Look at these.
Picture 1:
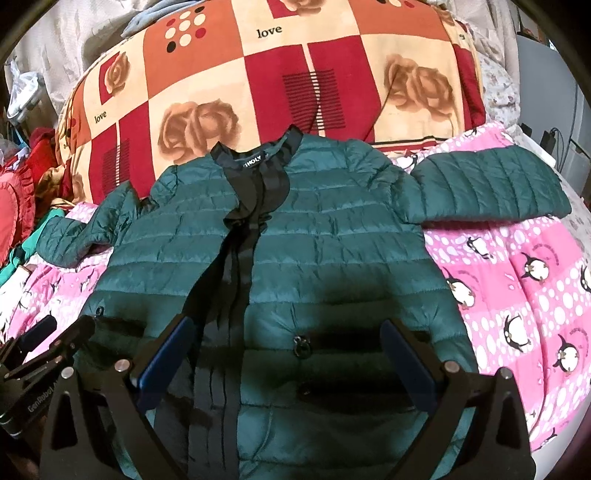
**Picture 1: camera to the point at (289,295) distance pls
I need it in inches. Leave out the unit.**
7.9

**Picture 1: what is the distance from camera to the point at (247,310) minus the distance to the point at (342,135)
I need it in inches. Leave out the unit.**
-7.6

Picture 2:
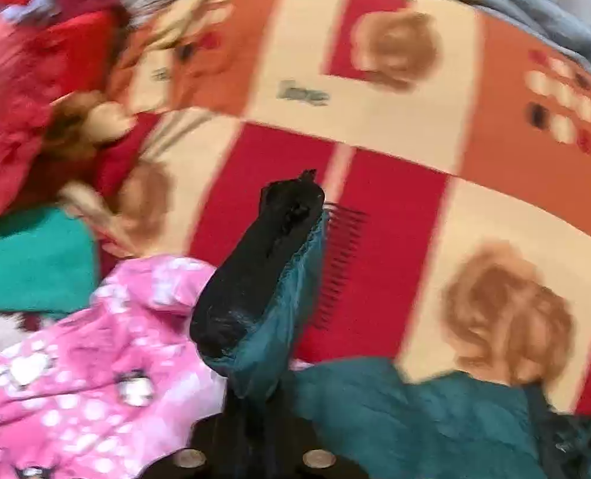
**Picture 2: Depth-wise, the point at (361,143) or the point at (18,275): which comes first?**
point at (18,275)

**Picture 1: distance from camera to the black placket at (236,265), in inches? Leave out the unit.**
9.1

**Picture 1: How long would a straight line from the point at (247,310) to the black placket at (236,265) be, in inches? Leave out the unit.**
2.2

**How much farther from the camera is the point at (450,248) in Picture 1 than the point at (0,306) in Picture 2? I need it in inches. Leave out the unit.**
1.4

